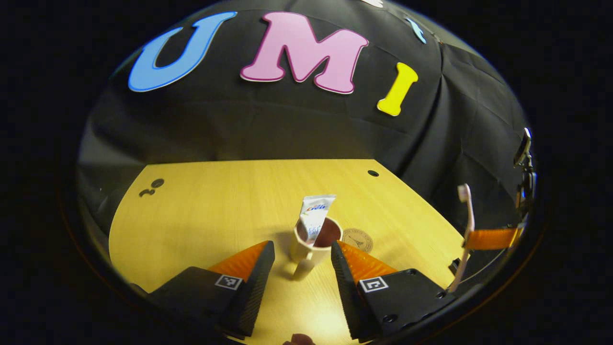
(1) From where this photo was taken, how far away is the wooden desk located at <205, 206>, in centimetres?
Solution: 31.7 cm
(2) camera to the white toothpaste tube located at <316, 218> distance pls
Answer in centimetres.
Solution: 20.8 cm
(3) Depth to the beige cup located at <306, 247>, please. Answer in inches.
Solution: 7.5 in
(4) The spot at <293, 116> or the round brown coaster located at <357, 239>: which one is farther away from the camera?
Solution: the spot at <293, 116>
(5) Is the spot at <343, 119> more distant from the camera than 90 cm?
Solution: no
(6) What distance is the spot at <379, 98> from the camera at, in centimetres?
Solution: 46.9 cm
